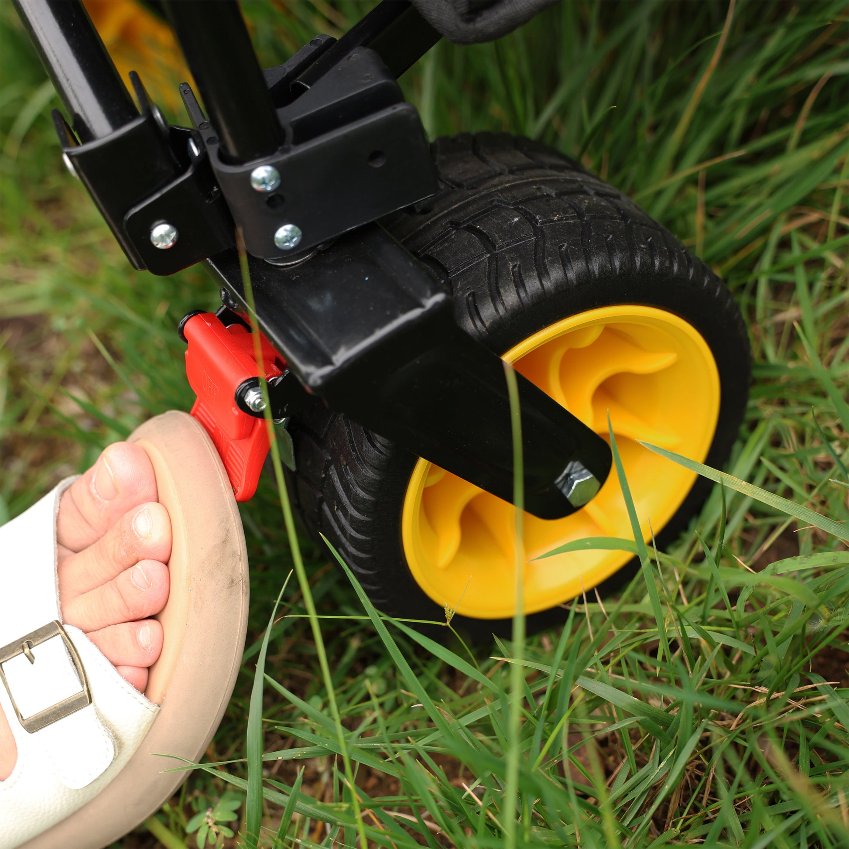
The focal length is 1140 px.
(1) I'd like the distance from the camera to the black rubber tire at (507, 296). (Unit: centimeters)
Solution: approx. 37.2 cm
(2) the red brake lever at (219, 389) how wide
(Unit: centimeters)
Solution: approx. 3.1 cm
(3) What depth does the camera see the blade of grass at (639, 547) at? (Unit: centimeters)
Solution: approx. 37.0 cm
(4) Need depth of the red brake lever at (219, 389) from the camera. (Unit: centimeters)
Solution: approx. 39.0 cm
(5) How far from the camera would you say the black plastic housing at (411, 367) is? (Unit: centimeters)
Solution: approx. 35.2 cm
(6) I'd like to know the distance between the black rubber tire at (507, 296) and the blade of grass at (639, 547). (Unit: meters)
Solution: approx. 0.092 m
